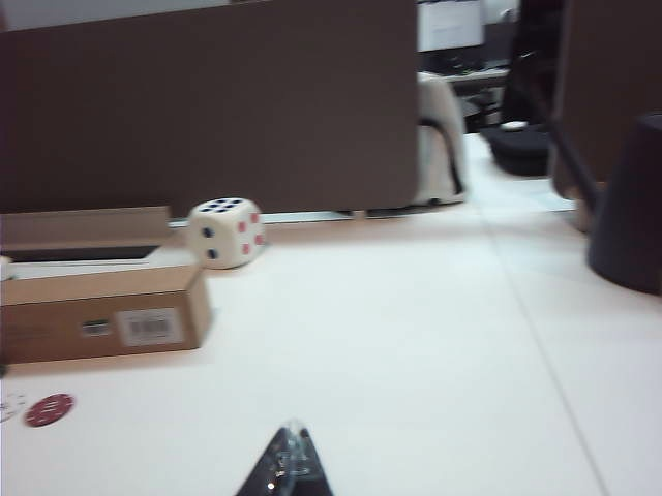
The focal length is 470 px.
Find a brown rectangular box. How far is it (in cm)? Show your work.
Pixel: (143, 310)
Endpoints: (100, 273), (107, 354)
Size in pixels = √((107 - 100)² + (354 - 273)²) = 81 px
True size ≈ 8.7 cm
Distance = focal length · true size / size in pixels = 470 · 8.7 / 81 = 50.5 cm
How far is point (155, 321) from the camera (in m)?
0.47
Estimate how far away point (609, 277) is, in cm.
53.5
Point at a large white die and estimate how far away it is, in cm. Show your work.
Pixel: (226, 229)
Endpoints: (187, 239), (263, 226)
Size in pixels = √((263 - 187)² + (239 - 226)²) = 77 px
True size ≈ 10.7 cm
Distance = focal length · true size / size in pixels = 470 · 10.7 / 77 = 65.3 cm
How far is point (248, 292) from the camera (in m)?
0.59
